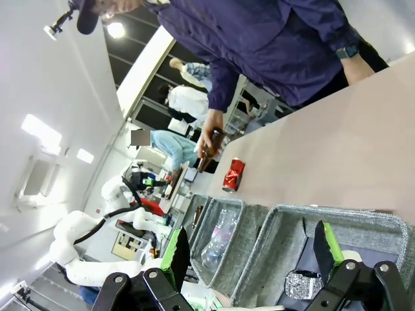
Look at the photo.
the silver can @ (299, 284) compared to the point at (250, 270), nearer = The silver can @ (299, 284)
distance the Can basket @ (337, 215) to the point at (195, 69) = 345 cm
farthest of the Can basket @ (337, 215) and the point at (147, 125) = The point at (147, 125)
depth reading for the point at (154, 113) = 608 cm
